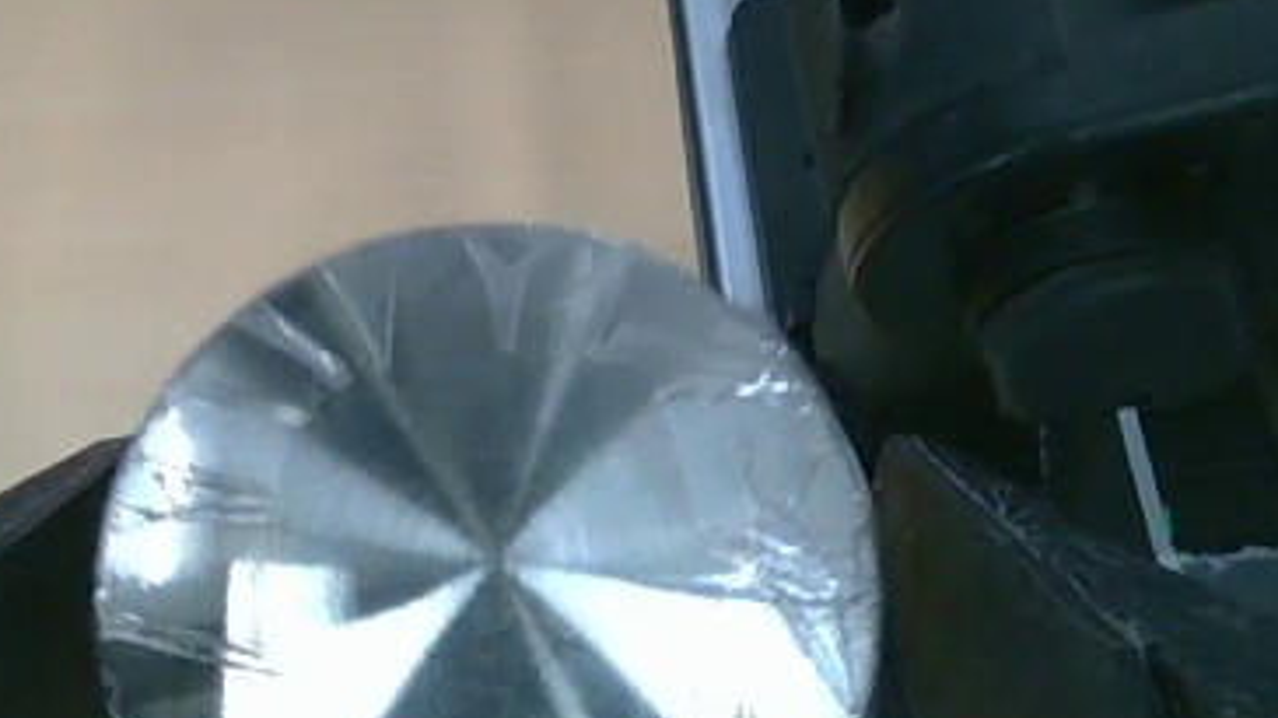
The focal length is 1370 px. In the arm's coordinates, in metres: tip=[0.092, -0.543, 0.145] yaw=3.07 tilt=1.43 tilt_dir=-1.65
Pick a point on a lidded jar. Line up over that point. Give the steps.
Lidded jar: at (488, 614)
Going straight down, the gripper lands at: (519, 463)
Error right in the image ~ -0.002 m
Error up in the image ~ -0.028 m
Image right, in the arm's axes = (cos(yaw), sin(yaw)) = (cos(3.07), sin(3.07)) = (-0.997, 0.072)
Image up, in the arm's axes = (-sin(yaw), cos(yaw)) = (-0.072, -0.997)
Move = error right * image right + error up * image up = -0.002 * (-0.997, 0.072) + (-0.028) * (-0.072, -0.997) = (0.004, 0.028) m
Goal = tip + move = (0.092, -0.543) + (0.004, 0.028) = (0.096, -0.515) m
Length of the move = sqrt(0.004**2 + 0.028**2) = 0.028 m
Lined up to begin with (within 0.02 m)? 0.028 >= 0.02, so no
